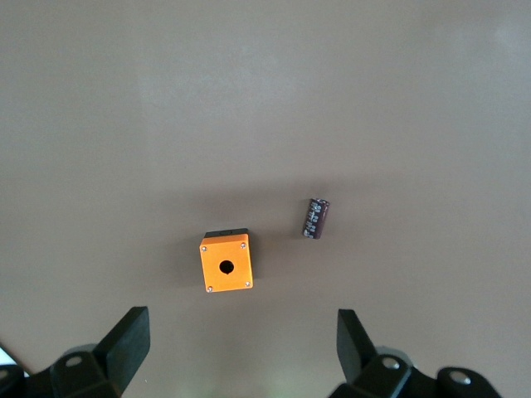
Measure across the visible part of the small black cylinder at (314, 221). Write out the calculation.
True span ~ 6.4 cm
Edge pixels: (310, 237), (320, 199)
Apparent span = sqrt((320 - 310)**2 + (237 - 199)**2) = 39 px
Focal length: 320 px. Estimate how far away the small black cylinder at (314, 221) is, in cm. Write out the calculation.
Depth = focal length * true span / apparent span = 320 * 6.4 / 39 = 52.5 cm
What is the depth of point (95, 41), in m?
0.461
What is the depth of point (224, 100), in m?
0.489
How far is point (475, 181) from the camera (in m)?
0.538
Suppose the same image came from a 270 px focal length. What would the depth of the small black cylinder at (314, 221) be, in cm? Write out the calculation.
Depth = focal length * true span / apparent span = 270 * 6.4 / 39 = 44.3 cm
